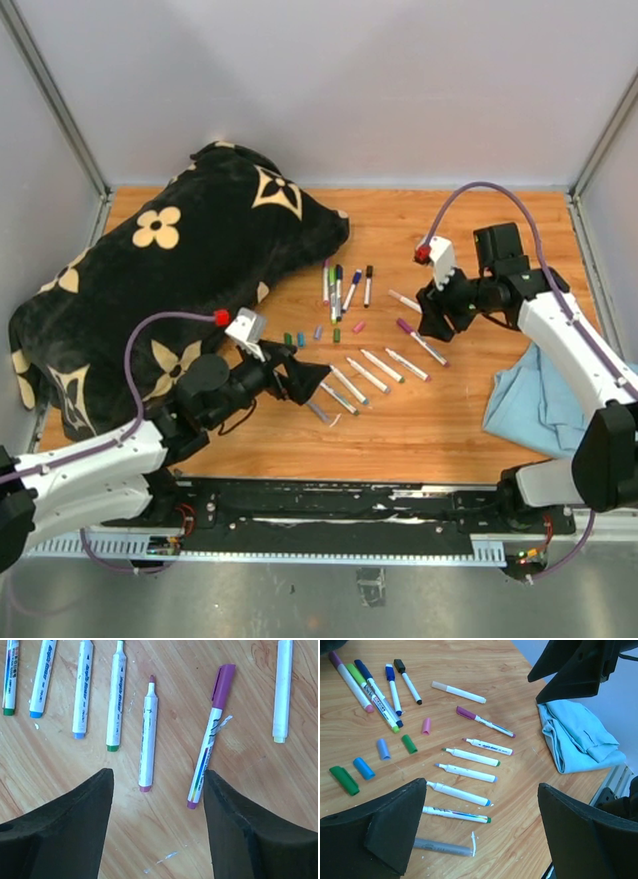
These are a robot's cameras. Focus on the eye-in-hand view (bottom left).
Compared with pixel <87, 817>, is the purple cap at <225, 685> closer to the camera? No.
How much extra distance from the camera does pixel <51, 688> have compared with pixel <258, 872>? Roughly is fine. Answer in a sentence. Compared with pixel <258, 872>, pixel <51, 688> is farther from the lens by 9in.
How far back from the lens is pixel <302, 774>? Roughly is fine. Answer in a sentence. Measured from the camera, pixel <302, 774> is 11in away.
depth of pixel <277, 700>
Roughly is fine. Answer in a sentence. Pixel <277, 700> appears at a camera distance of 10in.
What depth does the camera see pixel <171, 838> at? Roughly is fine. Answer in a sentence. The distance between the lens and pixel <171, 838> is 12in.
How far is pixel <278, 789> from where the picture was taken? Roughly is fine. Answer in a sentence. Pixel <278, 789> appears at a camera distance of 11in.
